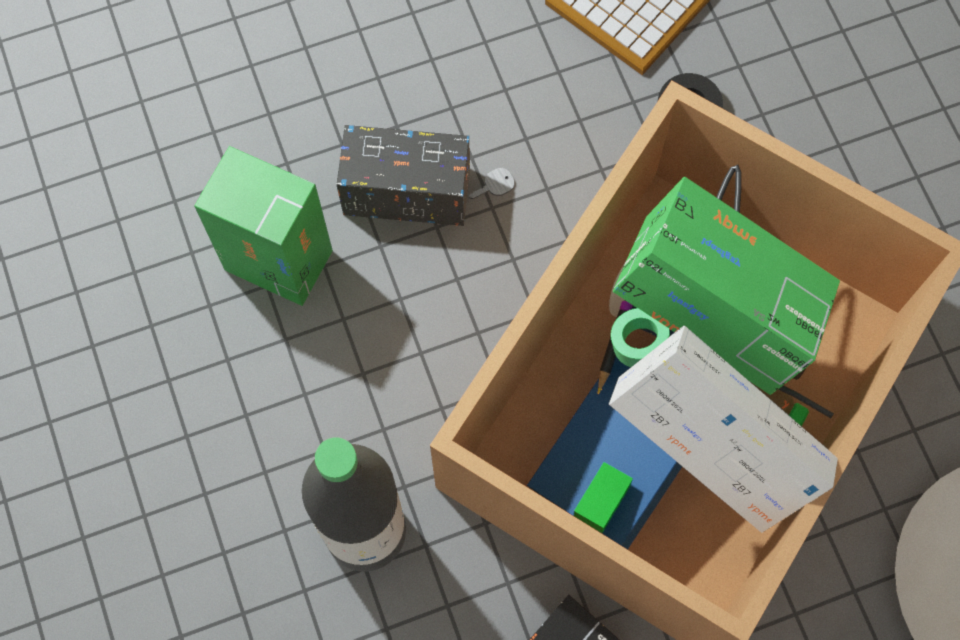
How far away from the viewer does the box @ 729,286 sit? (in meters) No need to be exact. 1.2
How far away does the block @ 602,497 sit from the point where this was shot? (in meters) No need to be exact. 1.3
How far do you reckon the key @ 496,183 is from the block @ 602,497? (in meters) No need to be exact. 0.4
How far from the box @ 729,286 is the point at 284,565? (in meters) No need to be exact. 0.5
